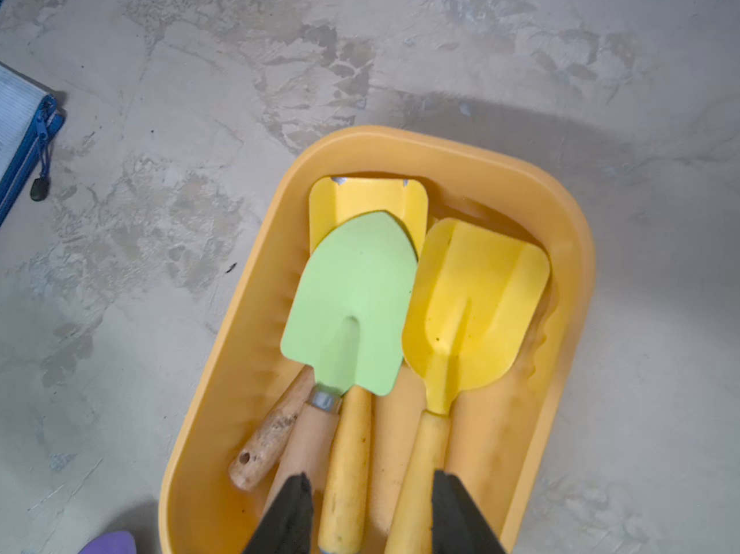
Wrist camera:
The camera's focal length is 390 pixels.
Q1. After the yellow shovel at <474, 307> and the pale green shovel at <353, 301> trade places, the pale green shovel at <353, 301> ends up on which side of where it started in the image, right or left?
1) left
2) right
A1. 2

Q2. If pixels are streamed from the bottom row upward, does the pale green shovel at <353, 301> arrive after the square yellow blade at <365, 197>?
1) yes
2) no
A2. 2

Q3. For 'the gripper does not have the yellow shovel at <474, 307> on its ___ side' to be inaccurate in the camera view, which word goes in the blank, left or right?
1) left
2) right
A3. 2

